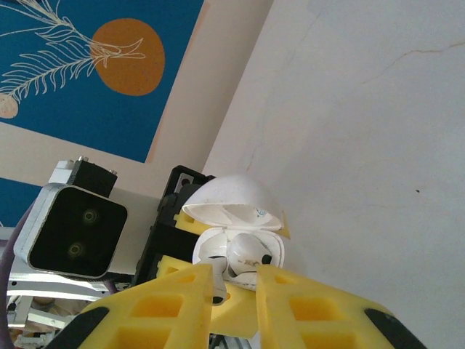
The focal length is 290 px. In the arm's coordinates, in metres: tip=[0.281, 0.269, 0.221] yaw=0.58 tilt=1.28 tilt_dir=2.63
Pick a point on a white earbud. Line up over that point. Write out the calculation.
White earbud: at (245, 254)
Spot straight below the gripper: (243, 277)
Gap right in the picture ≈ 0.003 m
Gap up in the picture ≈ 0.006 m
Picture right, in the arm's axes = (cos(yaw), sin(yaw)) = (cos(0.58), sin(0.58)) = (0.836, 0.548)
Picture up, in the arm's axes = (-sin(yaw), cos(yaw)) = (-0.548, 0.836)
Move = gap right × picture right + gap up × picture up = 0.003 × (0.836, 0.548) + 0.006 × (-0.548, 0.836) = (-0.001, 0.007) m
Goal = tip + move = (0.281, 0.269) + (-0.001, 0.007) = (0.280, 0.276) m
Length of the move = √((-0.001)² + 0.007²) = 0.007 m
Lined up before moving (within 0.02 m)? 0.007 < 0.02, so yes
